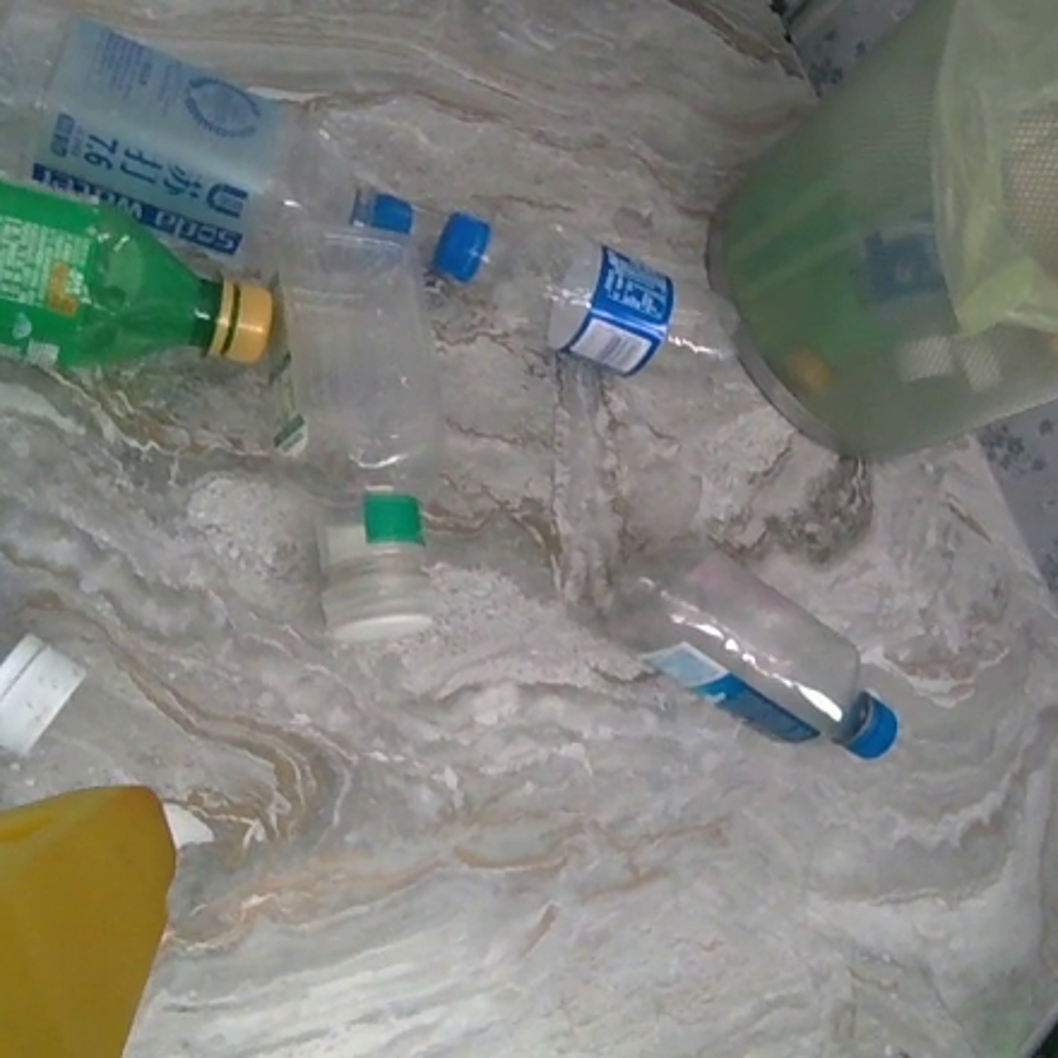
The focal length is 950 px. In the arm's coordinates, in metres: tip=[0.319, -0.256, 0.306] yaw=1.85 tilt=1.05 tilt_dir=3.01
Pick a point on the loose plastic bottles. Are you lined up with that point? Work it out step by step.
Loose plastic bottles: pixel (369, 421)
Spot straight below the gripper: (133, 922)
Offset right in the image ≈ 0.035 m
Offset up in the image ≈ 0.171 m
Image right, in the arm's axes = (cos(yaw), sin(yaw)) = (cos(1.85), sin(1.85)) = (-0.276, 0.961)
Image up, in the arm's axes = (-sin(yaw), cos(yaw)) = (-0.961, -0.276)
Move = offset right × image right + offset up × image up = 0.035 × (-0.276, 0.961) + 0.171 × (-0.961, -0.276) = (-0.174, -0.014) m
Goal = tip + move = (0.319, -0.256) + (-0.174, -0.014) = (0.145, -0.270) m
Length of the move = √((-0.174)² + (-0.014)²) = 0.175 m
Lined up (within 0.02 m)? 0.175 ≥ 0.02, so no
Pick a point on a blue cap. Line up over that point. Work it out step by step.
Blue cap: pixel (460, 246)
Spot straight below the gripper: (133, 922)
Offset right in the image ≈ 0.071 m
Offset up in the image ≈ 0.287 m
Image right, in the arm's axes = (cos(yaw), sin(yaw)) = (cos(1.85), sin(1.85)) = (-0.276, 0.961)
Image up, in the arm's axes = (-sin(yaw), cos(yaw)) = (-0.961, -0.276)
Move = offset right × image right + offset up × image up = 0.071 × (-0.276, 0.961) + 0.287 × (-0.961, -0.276) = (-0.295, -0.011) m
Goal = tip + move = (0.319, -0.256) + (-0.295, -0.011) = (0.024, -0.267) m
Length of the move = √((-0.295)² + (-0.011)²) = 0.295 m
Lined up before moving (within 0.02 m)? 0.295 ≥ 0.02, so no
